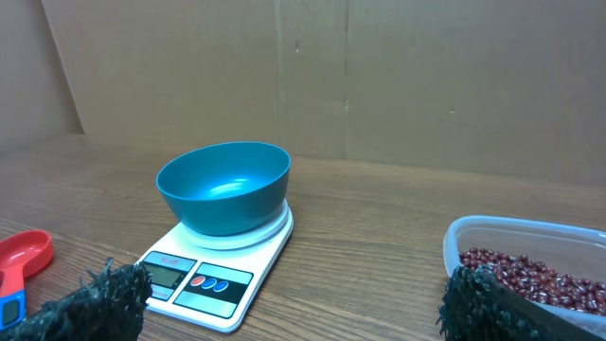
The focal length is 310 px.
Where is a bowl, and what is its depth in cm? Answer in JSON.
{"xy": [222, 184], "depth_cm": 46.3}
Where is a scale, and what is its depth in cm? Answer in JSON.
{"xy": [209, 269], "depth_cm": 34.0}
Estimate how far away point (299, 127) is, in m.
0.660
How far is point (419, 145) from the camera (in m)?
0.585
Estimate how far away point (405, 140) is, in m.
0.592
